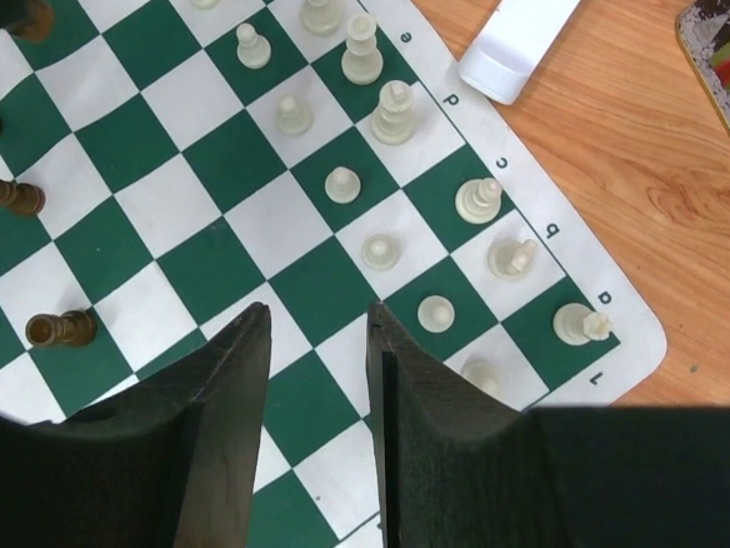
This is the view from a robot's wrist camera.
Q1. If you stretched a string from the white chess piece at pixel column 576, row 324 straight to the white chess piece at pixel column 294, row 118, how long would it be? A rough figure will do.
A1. 151mm

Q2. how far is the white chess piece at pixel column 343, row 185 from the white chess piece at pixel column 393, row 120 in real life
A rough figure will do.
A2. 34mm

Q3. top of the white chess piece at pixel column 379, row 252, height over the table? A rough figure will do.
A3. 25mm

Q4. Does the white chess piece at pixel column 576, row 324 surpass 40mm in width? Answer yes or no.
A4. no

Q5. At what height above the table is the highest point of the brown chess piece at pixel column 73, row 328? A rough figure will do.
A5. 34mm

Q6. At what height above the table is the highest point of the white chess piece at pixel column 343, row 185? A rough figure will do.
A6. 24mm

